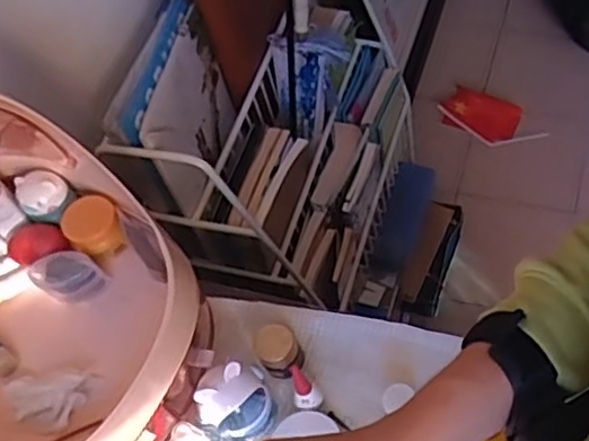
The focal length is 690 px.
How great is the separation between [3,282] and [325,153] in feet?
1.915

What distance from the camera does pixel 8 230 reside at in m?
0.697

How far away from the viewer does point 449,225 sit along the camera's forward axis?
1.525 meters

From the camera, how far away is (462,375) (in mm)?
382

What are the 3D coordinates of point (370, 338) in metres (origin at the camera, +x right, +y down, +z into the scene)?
(0.082, 0.126, 0.725)

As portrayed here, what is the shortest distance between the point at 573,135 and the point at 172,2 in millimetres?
1229

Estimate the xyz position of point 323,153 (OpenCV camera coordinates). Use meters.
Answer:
(0.053, -0.107, 1.152)

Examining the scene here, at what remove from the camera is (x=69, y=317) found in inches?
26.86

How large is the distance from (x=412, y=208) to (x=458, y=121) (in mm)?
470

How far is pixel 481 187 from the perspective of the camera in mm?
1695

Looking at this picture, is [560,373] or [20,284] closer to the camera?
[560,373]

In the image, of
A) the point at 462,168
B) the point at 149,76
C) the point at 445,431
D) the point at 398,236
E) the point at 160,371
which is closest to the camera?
the point at 445,431

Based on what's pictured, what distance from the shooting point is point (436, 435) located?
0.365 metres

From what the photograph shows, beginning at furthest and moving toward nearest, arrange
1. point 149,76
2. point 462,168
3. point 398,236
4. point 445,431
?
point 462,168 > point 398,236 > point 149,76 > point 445,431

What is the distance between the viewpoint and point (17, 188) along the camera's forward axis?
2.246ft

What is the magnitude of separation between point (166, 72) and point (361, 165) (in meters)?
0.362

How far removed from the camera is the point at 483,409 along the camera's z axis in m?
0.373

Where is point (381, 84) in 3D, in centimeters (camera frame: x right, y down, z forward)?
(16.1, -24.2, 125.4)

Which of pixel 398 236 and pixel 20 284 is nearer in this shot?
pixel 20 284

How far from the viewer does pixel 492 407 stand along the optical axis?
0.374m

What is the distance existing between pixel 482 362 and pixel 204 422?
1.101 ft

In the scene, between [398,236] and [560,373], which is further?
[398,236]

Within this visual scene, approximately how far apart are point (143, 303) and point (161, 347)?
0.052 m
